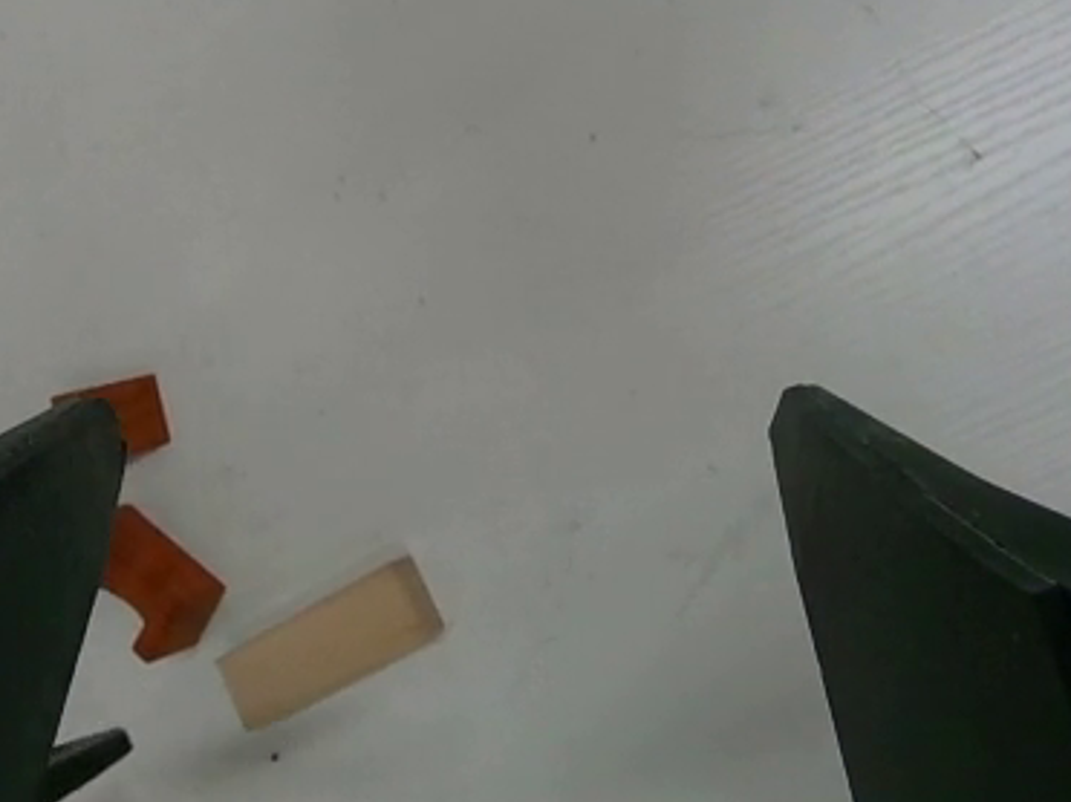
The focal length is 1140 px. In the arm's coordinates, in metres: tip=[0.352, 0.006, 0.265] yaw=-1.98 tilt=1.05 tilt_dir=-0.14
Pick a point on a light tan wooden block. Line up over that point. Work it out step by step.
Light tan wooden block: at (373, 621)
Where the gripper would land: (790, 404)
Offset right in the image ≈ -0.146 m
Offset up in the image ≈ -0.075 m
Image right, in the arm's axes = (cos(yaw), sin(yaw)) = (cos(-1.98), sin(-1.98)) = (-0.398, -0.917)
Image up, in the arm's axes = (-sin(yaw), cos(yaw)) = (0.917, -0.398)
Move = offset right · image right + offset up · image up = -0.146 · (-0.398, -0.917) + (-0.075) · (0.917, -0.398) = (-0.011, 0.164) m
New position = tip + move = (0.352, 0.006) + (-0.011, 0.164) = (0.341, 0.170) m
Length of the move = √((-0.011)² + 0.164²) = 0.164 m
Lined up before the move (within 0.02 m)? 0.164 ≥ 0.02, so no
